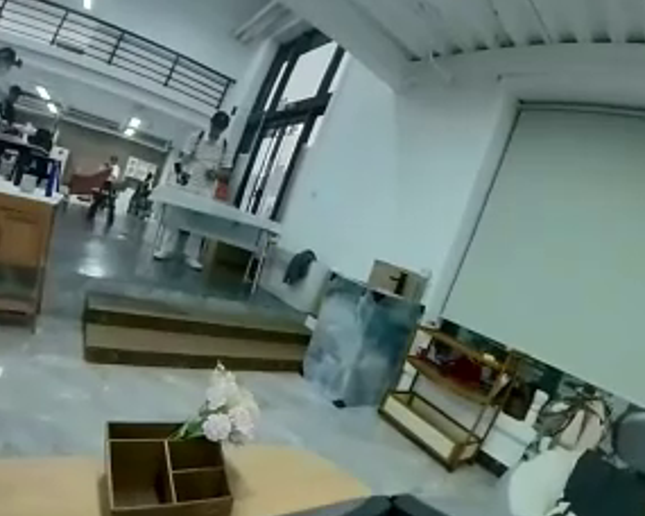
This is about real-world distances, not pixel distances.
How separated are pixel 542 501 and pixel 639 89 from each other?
227.0 centimetres

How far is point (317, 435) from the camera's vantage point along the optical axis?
1.603 metres

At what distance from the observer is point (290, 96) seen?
17.665 feet

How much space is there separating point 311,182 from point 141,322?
228.9 cm

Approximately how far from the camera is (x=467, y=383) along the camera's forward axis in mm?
1811

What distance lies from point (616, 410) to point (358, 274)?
6.828ft

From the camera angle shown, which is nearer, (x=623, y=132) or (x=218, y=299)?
(x=623, y=132)

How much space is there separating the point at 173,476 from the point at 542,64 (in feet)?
9.045

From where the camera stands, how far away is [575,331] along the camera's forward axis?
1593mm

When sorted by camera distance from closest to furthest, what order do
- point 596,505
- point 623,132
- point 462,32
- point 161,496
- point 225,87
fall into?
point 161,496 < point 596,505 < point 623,132 < point 462,32 < point 225,87

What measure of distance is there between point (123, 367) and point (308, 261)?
1.741m

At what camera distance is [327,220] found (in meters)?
3.317

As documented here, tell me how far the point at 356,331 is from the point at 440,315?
692mm

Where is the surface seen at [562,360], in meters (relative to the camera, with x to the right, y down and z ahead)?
(1.380, 0.560, 1.608)

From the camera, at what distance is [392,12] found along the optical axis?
2.359m

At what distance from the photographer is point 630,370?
1310mm

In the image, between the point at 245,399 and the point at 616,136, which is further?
the point at 616,136

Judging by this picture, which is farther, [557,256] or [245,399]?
[557,256]

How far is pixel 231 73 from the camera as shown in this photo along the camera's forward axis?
578.7 centimetres

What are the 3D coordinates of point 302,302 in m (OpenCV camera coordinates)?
(-0.188, 0.395, 3.083)

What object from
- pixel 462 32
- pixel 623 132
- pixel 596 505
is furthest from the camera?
pixel 462 32

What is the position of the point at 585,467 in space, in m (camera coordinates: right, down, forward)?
(1.199, 0.937, 1.094)

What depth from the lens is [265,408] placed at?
1.740m
